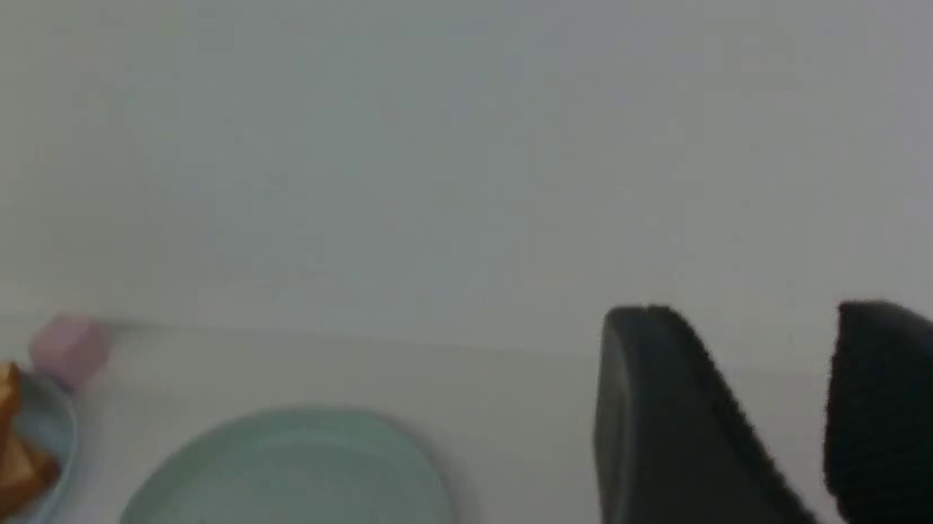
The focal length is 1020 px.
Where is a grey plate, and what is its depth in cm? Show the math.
Location: (302, 465)
Opposite edges: (162, 466), (432, 466)
Span in the image = 432 - 162 = 270 px
Actual span ≈ 16.5 cm
Distance from the camera = focal length * actual span / span in the image = 1020 * 16.5 / 270 = 62.3 cm
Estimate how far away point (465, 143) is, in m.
0.61
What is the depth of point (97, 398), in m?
0.71
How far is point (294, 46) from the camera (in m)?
0.61
